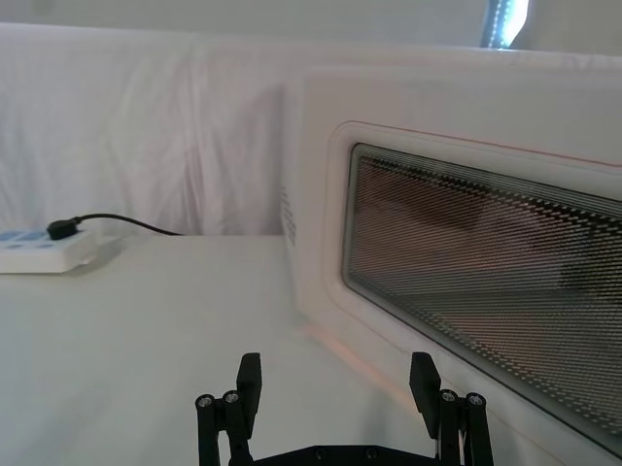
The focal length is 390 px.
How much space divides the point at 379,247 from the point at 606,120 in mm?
164

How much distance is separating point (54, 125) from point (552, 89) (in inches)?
26.29

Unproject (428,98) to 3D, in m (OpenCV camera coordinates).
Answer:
(0.068, -0.080, 0.229)

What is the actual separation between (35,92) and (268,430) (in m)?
0.60

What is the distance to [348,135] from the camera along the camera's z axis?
11.51 inches

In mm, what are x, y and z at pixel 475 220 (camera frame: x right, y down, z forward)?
(97, -7, 231)

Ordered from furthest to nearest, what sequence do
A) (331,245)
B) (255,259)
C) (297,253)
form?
(255,259) > (297,253) > (331,245)

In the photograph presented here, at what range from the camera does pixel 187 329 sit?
39.1 centimetres

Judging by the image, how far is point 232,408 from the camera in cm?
15.3

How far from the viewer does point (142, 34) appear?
0.57 metres

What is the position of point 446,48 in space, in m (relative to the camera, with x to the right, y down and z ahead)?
(0.219, -0.307, 0.634)

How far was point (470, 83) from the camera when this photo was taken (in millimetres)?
207

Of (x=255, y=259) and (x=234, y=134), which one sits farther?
(x=234, y=134)

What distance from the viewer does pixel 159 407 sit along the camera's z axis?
0.977 feet

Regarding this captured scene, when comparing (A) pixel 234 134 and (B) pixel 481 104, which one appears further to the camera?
(A) pixel 234 134

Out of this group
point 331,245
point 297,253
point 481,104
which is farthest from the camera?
point 297,253

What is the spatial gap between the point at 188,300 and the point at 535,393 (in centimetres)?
35.2

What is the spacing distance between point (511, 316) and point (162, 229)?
1.944ft

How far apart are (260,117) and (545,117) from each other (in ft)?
1.66

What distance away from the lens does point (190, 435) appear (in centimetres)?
27.6

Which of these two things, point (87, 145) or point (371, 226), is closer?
point (371, 226)

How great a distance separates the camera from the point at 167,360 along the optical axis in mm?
347

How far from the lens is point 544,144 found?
0.18 metres
